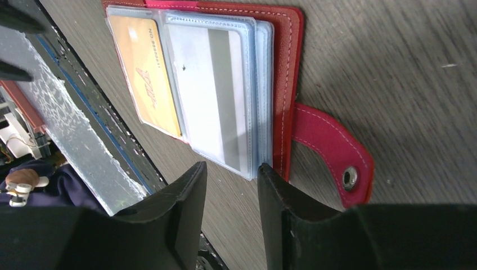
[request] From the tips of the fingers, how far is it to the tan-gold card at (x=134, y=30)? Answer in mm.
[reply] 108
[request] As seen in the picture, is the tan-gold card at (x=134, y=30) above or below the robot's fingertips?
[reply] above
